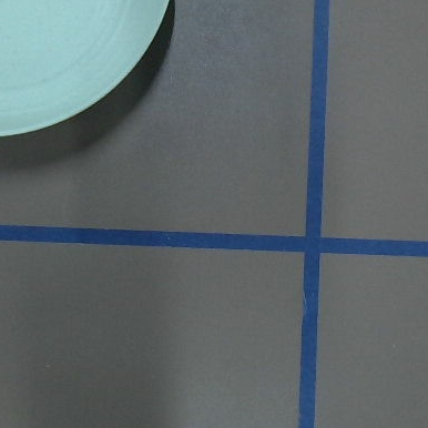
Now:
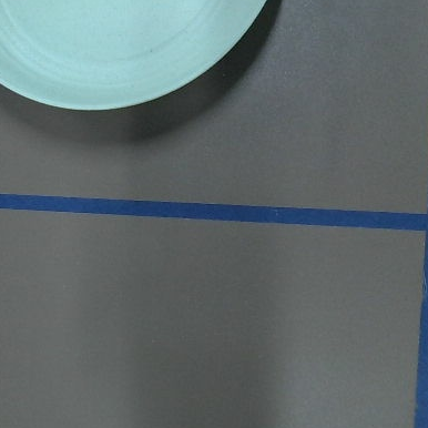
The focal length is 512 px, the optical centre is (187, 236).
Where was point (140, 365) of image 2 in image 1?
[35, 392]
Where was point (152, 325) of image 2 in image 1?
[47, 351]
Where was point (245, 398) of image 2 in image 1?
[141, 419]
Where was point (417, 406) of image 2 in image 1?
[301, 417]
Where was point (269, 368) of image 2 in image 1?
[164, 388]
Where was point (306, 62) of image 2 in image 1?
[194, 96]
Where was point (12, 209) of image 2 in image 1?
out of view
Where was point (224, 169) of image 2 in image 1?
[118, 195]
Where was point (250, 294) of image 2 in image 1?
[144, 316]
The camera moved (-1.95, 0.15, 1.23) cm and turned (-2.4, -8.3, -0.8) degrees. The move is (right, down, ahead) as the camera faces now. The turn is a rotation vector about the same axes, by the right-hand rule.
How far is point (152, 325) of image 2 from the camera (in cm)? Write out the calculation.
In image 1: (47, 351)
Lens distortion: small
Without the rotation = (47, 351) rotated by (2.4, 8.3, 0.8) degrees = (124, 324)
Shift in x = 124 - 152 = -28 px
Pixels from centre = 124 - 187 = -63 px
Depth = (focal length * move right - pixels from centre * move ahead) / shift = (512 * (-1.95) - (-63) * 1.23) / (-28) = (-998.4 - (-77.49)) / (-28) = -920.91 / (-28) = 32.9 cm
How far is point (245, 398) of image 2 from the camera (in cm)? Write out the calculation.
In image 1: (141, 419)
Lens distortion: small
Without the rotation = (141, 419) rotated by (2.4, 8.3, 0.8) degrees = (213, 395)
Shift in x = 213 - 245 = -32 px
Pixels from centre = 213 - 187 = 26 px
Depth = (focal length * move right - pixels from centre * move ahead) / shift = (512 * (-1.95) - 26 * 1.23) / (-32) = (-998.4 - 31.98) / (-32) = -1030.38 / (-32) = 32.2 cm
